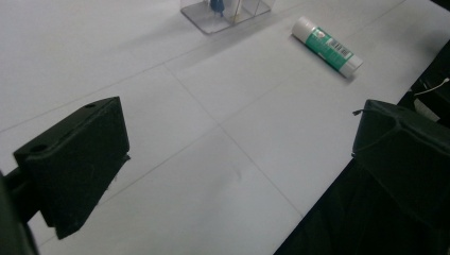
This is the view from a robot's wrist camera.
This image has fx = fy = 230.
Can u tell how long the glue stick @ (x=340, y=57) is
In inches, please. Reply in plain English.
Roughly 3.7 inches.
